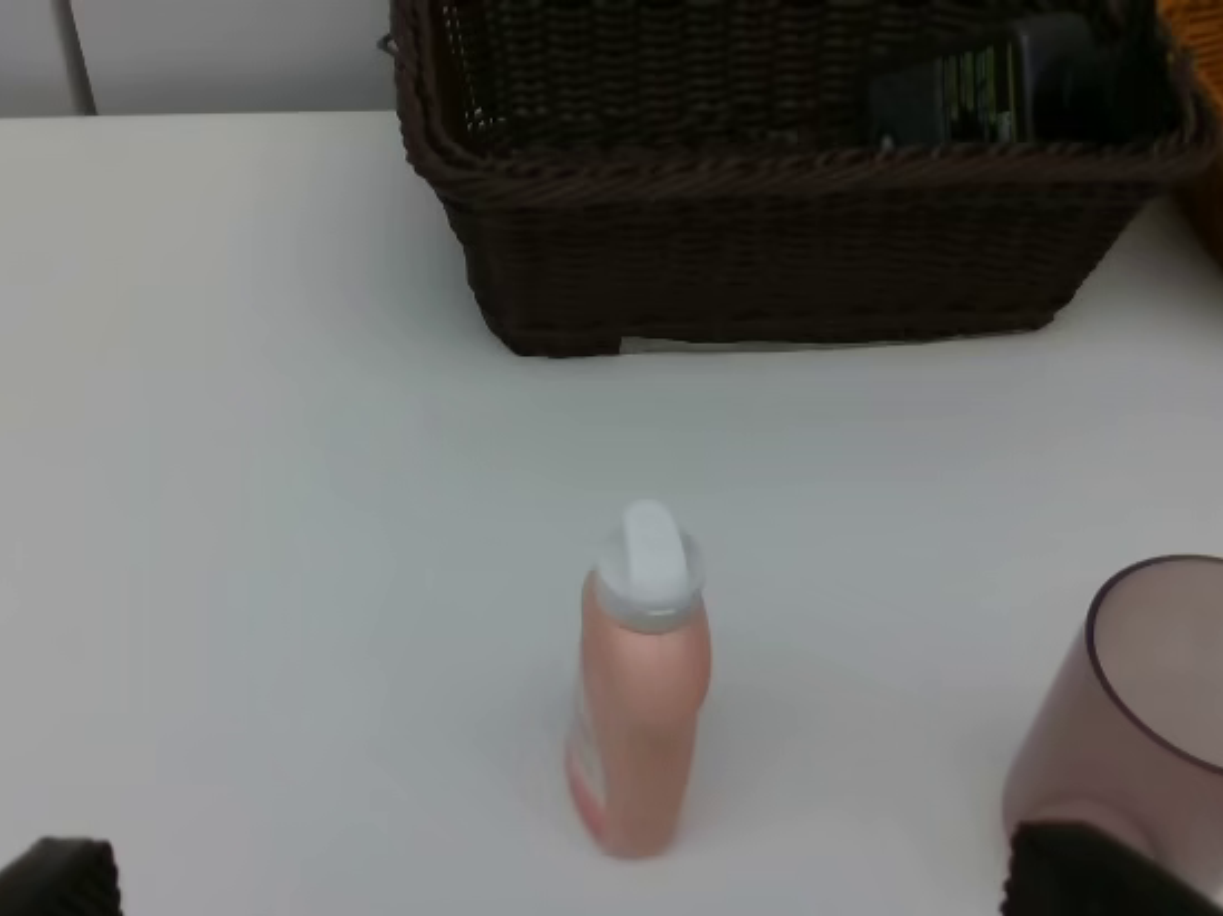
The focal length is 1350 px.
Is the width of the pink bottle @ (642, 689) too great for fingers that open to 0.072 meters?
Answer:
Nope
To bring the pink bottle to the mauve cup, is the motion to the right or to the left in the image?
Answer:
Right
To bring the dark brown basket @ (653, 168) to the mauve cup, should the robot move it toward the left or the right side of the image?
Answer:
Right
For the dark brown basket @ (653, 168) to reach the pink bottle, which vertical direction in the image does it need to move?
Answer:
Down
